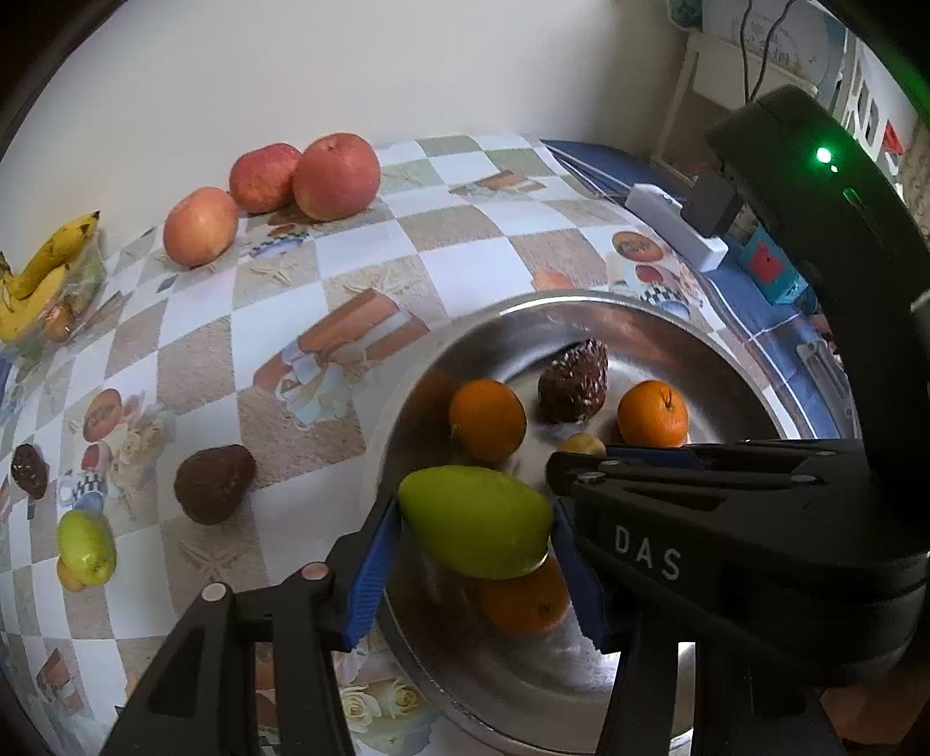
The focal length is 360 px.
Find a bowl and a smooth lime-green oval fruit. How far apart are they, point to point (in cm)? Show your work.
Bowl: pixel (537, 694), depth ≈ 11.4 cm
Smooth lime-green oval fruit: pixel (479, 521), depth ≈ 9.9 cm
Gap across the image ≈ 9.2 cm
Depth gap = 11.4 - 9.9 = 1.5 cm
Total distance = √(gap across the image² + depth gap²) = √(9.2² + 1.5²) = 9.3 cm
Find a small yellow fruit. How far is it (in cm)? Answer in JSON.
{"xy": [582, 442], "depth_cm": 15.7}
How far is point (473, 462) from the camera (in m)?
0.168
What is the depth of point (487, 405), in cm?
15.4
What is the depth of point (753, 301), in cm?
26.2
